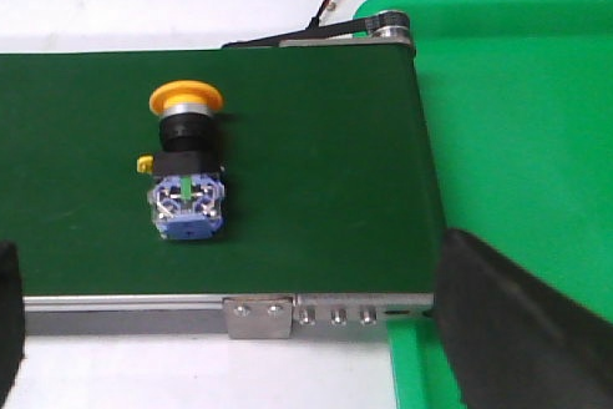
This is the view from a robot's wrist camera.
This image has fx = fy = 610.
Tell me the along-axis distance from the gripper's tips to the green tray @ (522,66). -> ~12.3 inches
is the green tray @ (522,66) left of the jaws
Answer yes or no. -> no
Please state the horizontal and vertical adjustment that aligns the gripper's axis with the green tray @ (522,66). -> right: 7.9 inches and down: 1.8 inches
